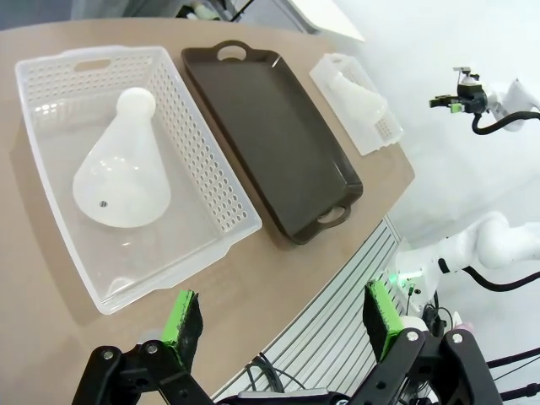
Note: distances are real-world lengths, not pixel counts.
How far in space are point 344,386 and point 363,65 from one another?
5.080 feet

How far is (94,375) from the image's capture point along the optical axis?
0.246ft

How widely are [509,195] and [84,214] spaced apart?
176.5cm

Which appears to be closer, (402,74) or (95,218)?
(95,218)

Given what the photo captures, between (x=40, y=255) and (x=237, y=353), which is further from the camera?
(x=237, y=353)

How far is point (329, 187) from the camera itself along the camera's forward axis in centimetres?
61.3

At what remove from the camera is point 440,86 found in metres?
1.313

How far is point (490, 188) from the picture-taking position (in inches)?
52.29

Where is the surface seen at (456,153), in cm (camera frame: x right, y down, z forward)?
(98.6, -28.4, 138.7)

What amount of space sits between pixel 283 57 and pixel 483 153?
122.1cm

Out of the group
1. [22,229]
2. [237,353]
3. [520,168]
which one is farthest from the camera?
[520,168]

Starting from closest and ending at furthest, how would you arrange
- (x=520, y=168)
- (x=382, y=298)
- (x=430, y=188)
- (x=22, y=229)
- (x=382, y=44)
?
(x=382, y=298) < (x=22, y=229) < (x=520, y=168) < (x=382, y=44) < (x=430, y=188)

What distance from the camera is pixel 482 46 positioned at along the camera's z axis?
108.5 cm

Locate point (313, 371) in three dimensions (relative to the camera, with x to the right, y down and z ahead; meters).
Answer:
(0.094, 0.354, 0.589)

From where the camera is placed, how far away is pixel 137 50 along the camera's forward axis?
13.41 inches

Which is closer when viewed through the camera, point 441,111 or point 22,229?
point 22,229

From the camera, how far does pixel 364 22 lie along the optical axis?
141.2 centimetres

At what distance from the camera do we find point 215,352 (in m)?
0.342

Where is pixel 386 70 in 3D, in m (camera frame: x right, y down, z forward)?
(0.632, -0.737, 1.456)

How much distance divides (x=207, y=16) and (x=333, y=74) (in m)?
1.547

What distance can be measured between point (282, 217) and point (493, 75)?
4.607 ft

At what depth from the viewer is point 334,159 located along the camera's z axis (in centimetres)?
66.1

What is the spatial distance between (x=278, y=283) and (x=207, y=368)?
166 mm
